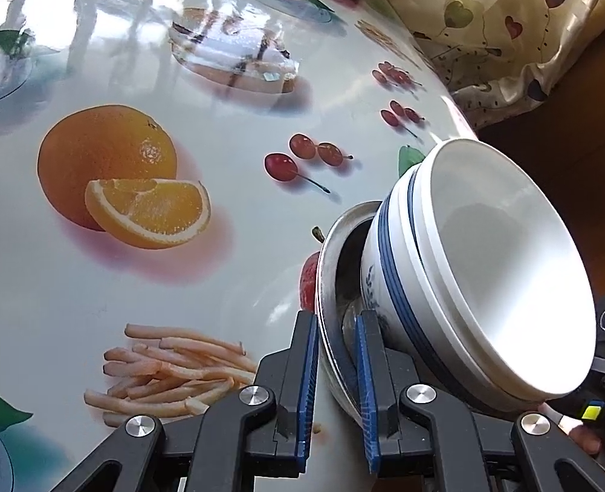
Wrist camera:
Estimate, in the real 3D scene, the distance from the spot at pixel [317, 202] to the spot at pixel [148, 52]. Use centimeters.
approx. 13.1 cm
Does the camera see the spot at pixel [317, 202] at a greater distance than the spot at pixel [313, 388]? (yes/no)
yes
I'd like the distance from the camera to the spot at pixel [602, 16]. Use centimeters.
approx. 58.0 cm
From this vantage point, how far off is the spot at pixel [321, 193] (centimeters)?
approx. 20.6 cm
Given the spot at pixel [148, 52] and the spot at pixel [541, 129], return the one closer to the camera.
the spot at pixel [148, 52]
